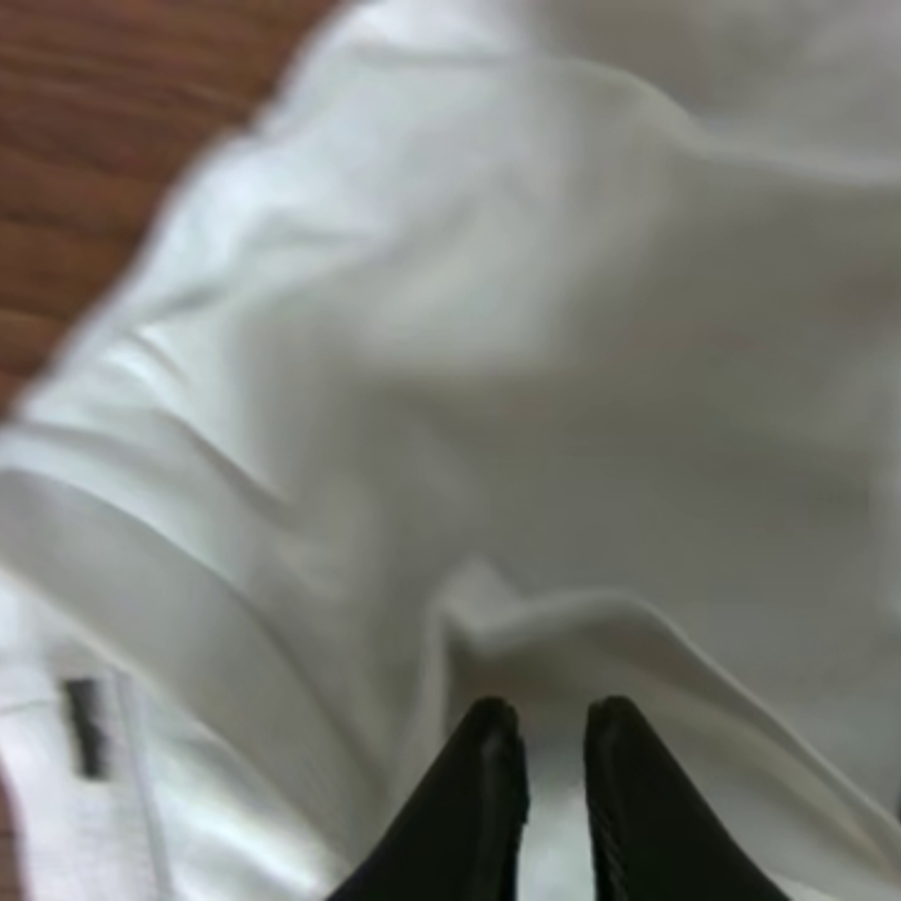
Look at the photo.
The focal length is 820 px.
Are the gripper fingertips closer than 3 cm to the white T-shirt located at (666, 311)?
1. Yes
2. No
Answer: 2
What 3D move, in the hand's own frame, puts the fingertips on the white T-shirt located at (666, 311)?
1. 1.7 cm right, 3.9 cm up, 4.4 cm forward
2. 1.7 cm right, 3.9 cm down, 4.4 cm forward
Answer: 1
